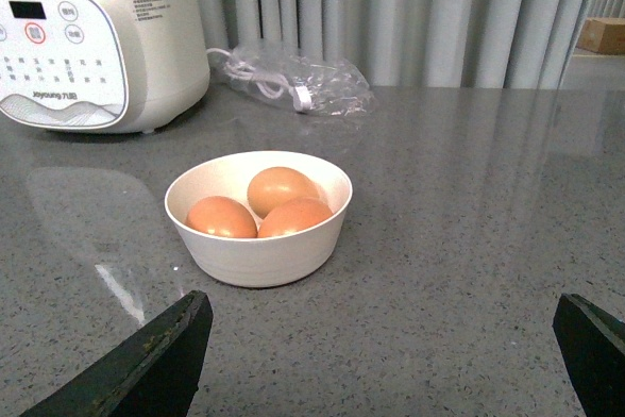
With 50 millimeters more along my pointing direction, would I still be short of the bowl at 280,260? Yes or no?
yes

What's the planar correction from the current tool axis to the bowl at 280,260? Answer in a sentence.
To center the bowl at 280,260 on the tool axis, the gripper moves 43 millimeters to the left and 75 millimeters down.

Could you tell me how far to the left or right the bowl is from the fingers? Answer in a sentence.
The off-center distance of the bowl from the gripper centerline is 43 millimeters to the left.

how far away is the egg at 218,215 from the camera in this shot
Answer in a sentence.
Measured from the camera, the egg at 218,215 is 253 millimeters away.

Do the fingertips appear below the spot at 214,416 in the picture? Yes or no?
No.

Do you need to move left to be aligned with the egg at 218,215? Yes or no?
yes

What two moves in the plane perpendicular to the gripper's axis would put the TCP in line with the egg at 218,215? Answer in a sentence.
To line the gripper up with the egg at 218,215 in its own frame, it should move 82 millimeters to the left and 60 millimeters down.

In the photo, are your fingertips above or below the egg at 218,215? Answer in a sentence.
The fingertips appear below the egg at 218,215 in the photo.

